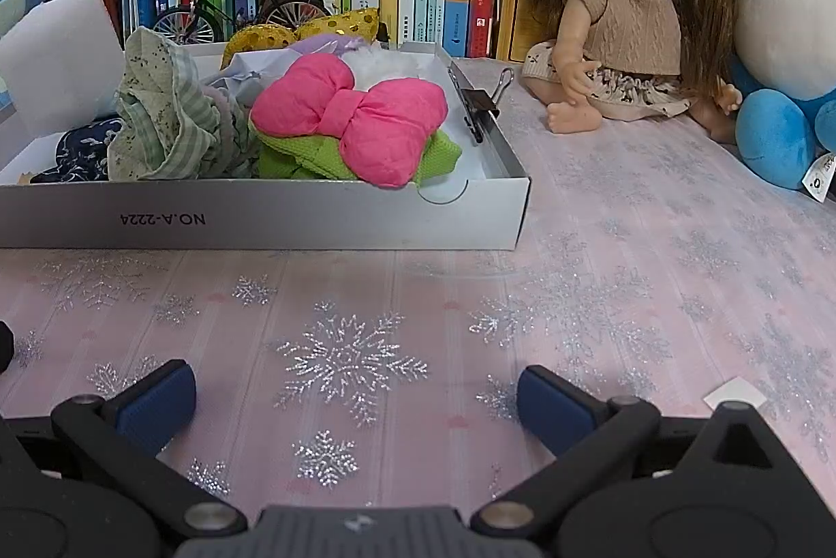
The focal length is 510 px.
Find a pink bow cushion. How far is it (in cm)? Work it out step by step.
Position in the image: (350, 114)
Opposite edges: (283, 77), (425, 144)
Span in the image = sqrt((425 - 283)^2 + (144 - 77)^2) = 157 px
True span ≈ 5.8 cm
Depth = focal length * true span / span in the image = 510 * 5.8 / 157 = 18.8 cm
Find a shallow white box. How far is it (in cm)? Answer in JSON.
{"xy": [224, 221], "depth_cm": 19.4}
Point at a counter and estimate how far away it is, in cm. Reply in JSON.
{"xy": [674, 291], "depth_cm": 19.2}
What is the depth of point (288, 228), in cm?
19.7
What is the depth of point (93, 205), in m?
0.19
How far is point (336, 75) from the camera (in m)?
0.18
